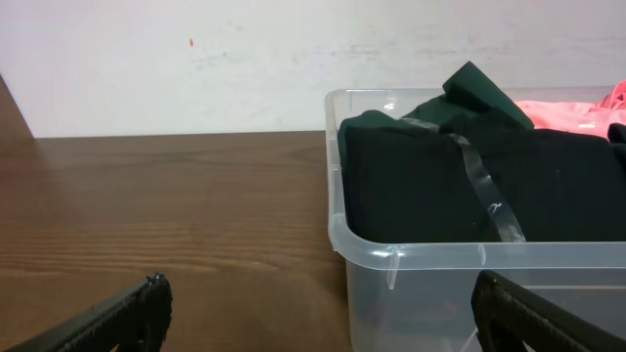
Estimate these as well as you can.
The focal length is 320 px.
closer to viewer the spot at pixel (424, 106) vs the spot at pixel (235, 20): The spot at pixel (424, 106).
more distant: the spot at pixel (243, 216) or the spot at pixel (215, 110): The spot at pixel (215, 110).
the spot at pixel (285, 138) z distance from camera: 0.590 metres.
